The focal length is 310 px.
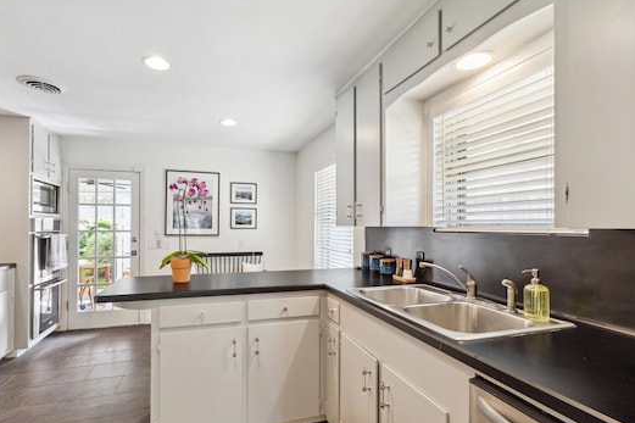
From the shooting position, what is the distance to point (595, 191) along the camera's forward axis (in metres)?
0.99

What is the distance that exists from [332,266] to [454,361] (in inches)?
101

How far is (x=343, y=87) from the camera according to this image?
254cm

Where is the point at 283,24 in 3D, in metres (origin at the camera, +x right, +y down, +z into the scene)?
(-0.20, -1.01, 1.76)

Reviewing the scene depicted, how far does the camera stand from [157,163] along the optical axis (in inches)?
161

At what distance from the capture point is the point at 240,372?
1.82 meters

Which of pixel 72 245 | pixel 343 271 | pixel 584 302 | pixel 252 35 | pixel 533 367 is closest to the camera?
pixel 533 367

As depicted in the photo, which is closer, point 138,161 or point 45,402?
point 45,402

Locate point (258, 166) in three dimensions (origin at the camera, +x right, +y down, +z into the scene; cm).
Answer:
(-88, -65, 458)

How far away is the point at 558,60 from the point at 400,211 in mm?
1091

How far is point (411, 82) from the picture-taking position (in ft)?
5.91

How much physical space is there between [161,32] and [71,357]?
124 inches

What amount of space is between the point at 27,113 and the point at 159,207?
1.64 metres

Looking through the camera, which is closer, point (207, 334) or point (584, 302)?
point (584, 302)

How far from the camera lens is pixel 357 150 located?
2322mm

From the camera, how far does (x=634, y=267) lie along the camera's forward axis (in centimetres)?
119

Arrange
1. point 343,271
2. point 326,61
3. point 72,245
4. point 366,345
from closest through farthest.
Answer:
point 366,345 < point 326,61 < point 343,271 < point 72,245

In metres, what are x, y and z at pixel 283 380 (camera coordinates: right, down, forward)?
(-0.22, 1.07, 1.91)

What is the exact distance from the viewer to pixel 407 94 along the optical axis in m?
1.91

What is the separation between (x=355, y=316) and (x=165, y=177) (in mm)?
3476

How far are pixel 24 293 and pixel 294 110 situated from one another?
3.29 metres

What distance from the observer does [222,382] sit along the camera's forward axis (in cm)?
178
